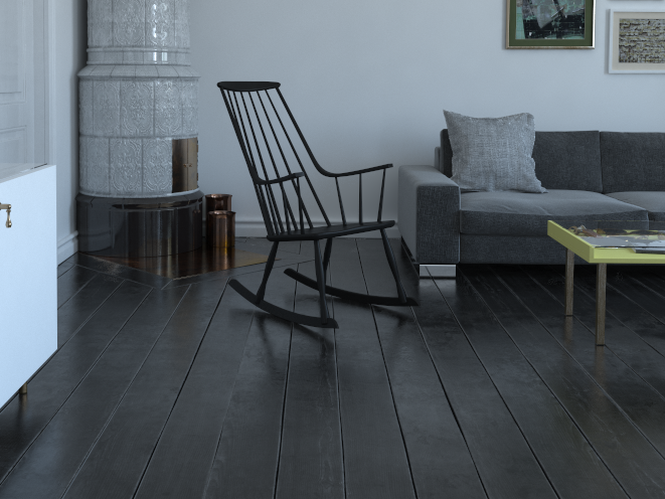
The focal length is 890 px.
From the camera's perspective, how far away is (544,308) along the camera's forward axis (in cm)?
406

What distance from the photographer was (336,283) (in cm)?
449

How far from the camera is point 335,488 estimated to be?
91.0 inches

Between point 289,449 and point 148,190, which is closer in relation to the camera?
point 289,449

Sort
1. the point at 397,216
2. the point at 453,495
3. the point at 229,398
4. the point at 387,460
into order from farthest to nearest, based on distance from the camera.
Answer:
the point at 397,216 → the point at 229,398 → the point at 387,460 → the point at 453,495

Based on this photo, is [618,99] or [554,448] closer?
[554,448]

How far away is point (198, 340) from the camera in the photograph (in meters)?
3.51

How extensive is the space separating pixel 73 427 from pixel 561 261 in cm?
278

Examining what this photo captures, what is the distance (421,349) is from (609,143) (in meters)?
2.47

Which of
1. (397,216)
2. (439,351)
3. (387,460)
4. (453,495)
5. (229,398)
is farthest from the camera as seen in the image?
(397,216)

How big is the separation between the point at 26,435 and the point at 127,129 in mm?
2621

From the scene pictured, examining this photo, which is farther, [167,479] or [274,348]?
[274,348]

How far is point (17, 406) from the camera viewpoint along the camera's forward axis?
9.19 feet

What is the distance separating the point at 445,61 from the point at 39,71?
249 cm

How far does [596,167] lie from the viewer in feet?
17.3

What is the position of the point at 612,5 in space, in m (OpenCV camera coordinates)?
(1.77, -1.54, 5.49)

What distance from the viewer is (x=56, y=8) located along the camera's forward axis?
4.62 metres

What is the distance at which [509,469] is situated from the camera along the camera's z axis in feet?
8.00

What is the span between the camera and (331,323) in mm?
3589

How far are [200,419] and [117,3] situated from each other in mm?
2932

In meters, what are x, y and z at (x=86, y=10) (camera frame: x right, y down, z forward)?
(-1.50, -1.45, 5.22)

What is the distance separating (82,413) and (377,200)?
10.6 feet

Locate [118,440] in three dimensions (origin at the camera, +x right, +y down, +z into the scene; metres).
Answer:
(-0.60, 0.53, 2.57)
